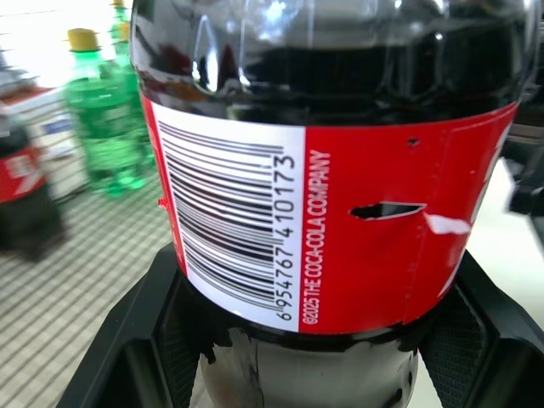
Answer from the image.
[request] What depth would a depth sensor at the camera report for pixel x=230, y=197?
A) 0.5 inches
B) 1.3 inches
C) 0.8 inches
D) 2.1 inches
[reply] D) 2.1 inches
[request] What depth would a depth sensor at the camera report for pixel x=317, y=373?
A) 2.4 inches
B) 1.1 inches
[reply] A) 2.4 inches
[request] What depth would a depth sensor at the camera report for pixel x=252, y=388?
A) 1.3 inches
B) 2.7 inches
C) 0.3 inches
D) 0.7 inches
[reply] B) 2.7 inches
[request] What depth would a depth sensor at the camera report for pixel x=290, y=395?
A) 2.6 inches
B) 4.0 inches
[reply] A) 2.6 inches
[request] What depth would a depth sensor at the camera report for pixel x=97, y=76?
A) 12.0 inches
B) 5.9 inches
[reply] A) 12.0 inches
[request] What depth would a depth sensor at the camera report for pixel x=406, y=134?
A) 1.8 inches
B) 3.2 inches
[reply] A) 1.8 inches
[request] Measure the straight-line distance from pixel x=406, y=134 to pixel x=17, y=174.
A) 11.2 inches
B) 3.4 inches
C) 5.1 inches
D) 7.5 inches
[reply] A) 11.2 inches
[request] What is the depth value of pixel x=17, y=174?
A) 22.0 inches
B) 14.6 inches
C) 9.6 inches
D) 33.3 inches
[reply] C) 9.6 inches
